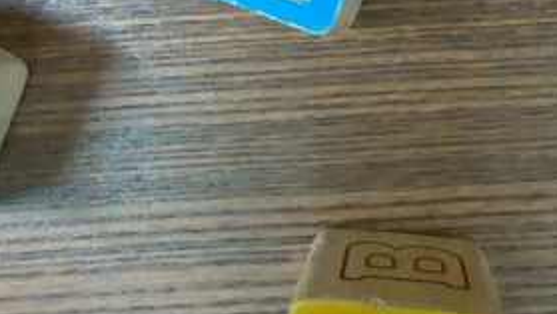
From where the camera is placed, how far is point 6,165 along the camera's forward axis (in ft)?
0.424

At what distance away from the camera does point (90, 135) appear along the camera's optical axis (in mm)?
125

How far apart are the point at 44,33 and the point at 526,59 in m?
0.085

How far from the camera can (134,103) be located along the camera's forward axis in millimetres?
122

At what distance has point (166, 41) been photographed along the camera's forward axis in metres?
0.119

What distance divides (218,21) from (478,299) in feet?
0.211

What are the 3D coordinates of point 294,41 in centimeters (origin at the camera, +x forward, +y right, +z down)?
(11.5, 0.3, -2.0)

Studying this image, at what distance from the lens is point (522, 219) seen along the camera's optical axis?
113mm

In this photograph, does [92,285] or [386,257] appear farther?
[92,285]

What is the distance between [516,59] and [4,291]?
104 millimetres

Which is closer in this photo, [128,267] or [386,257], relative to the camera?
[386,257]

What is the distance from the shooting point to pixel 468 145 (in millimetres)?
113

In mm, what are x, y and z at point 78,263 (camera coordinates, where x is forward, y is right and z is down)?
(131, -36, 20)

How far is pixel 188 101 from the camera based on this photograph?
0.395 ft

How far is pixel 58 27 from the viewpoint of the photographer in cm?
12.2

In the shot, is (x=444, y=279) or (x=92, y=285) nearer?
(x=444, y=279)

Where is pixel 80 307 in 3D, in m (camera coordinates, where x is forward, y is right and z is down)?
(0.132, -0.036, 0.028)

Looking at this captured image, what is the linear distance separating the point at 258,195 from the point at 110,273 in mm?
32

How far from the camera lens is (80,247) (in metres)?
0.130

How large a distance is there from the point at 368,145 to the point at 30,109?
0.061m
